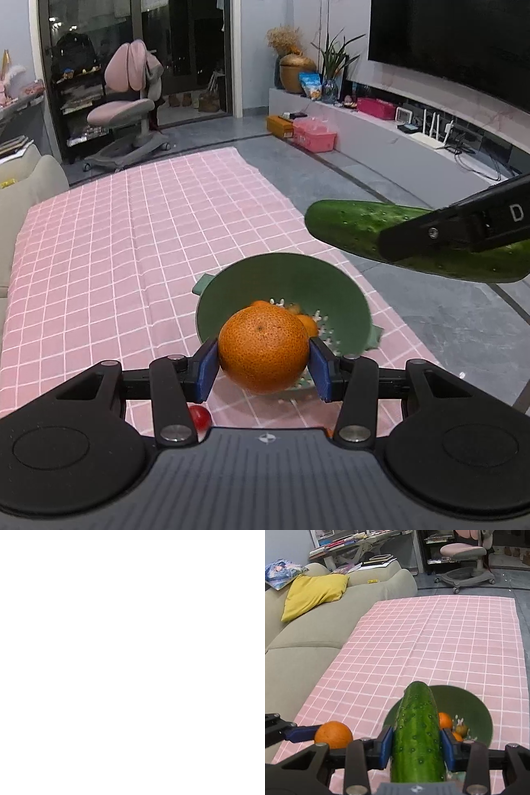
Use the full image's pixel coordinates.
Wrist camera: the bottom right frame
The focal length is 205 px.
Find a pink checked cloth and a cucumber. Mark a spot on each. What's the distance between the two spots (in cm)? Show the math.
Pink checked cloth: pixel (442, 641), depth: about 64.7 cm
Cucumber: pixel (417, 734), depth: about 12.3 cm
Offset in the image plane: about 18.3 cm
Depth offset = 64.7 - 12.3 = 52.4 cm
Distance = sqrt(offset in the image plane^2 + depth offset^2) = sqrt(18.3^2 + 52.4^2) = 55.5 cm
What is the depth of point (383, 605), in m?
0.935
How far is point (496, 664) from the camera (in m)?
0.536
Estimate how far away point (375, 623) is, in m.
0.822
